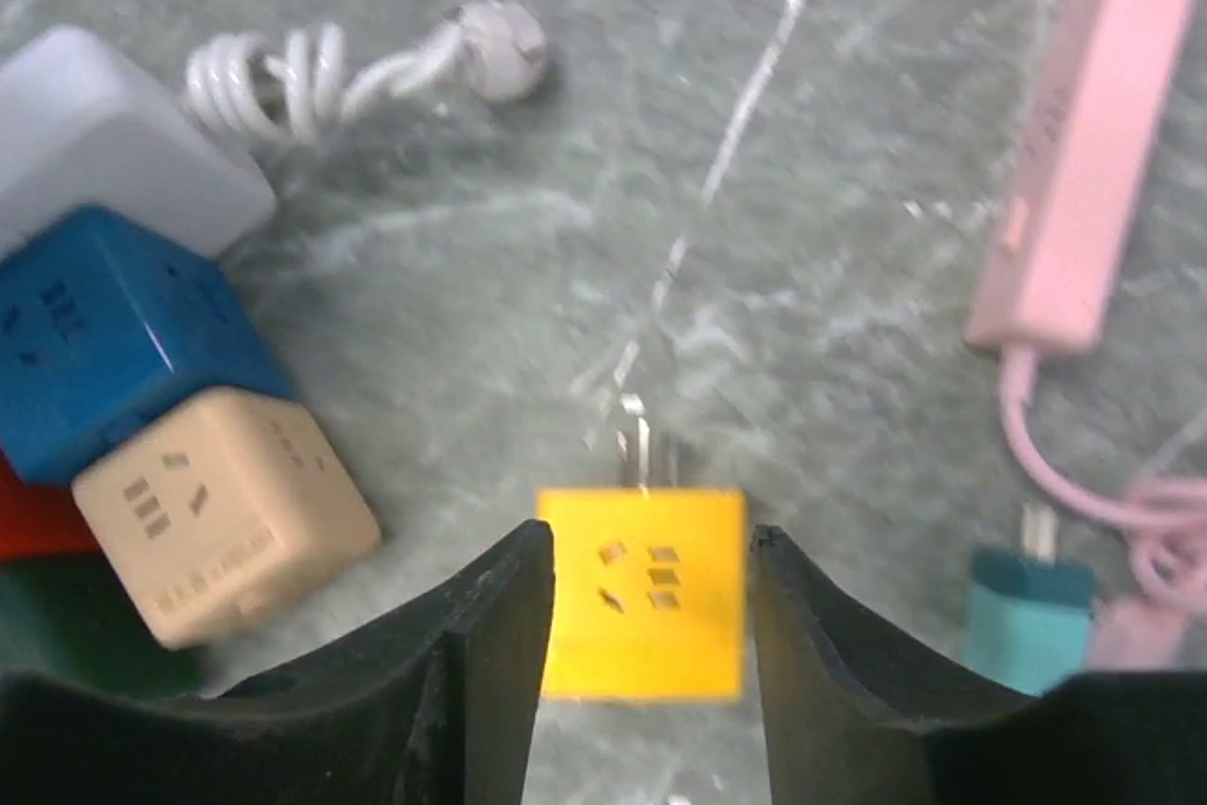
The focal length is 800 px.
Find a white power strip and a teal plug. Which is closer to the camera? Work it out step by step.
White power strip: at (65, 133), depth ~ 21.0 cm
Teal plug: at (1032, 589), depth ~ 25.0 cm
Compare the depths: 21.0 < 25.0
Answer: white power strip
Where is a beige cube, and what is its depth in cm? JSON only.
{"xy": [224, 506], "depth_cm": 22.8}
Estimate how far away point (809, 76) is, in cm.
28.7
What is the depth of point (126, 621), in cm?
26.2
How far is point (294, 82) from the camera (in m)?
0.236
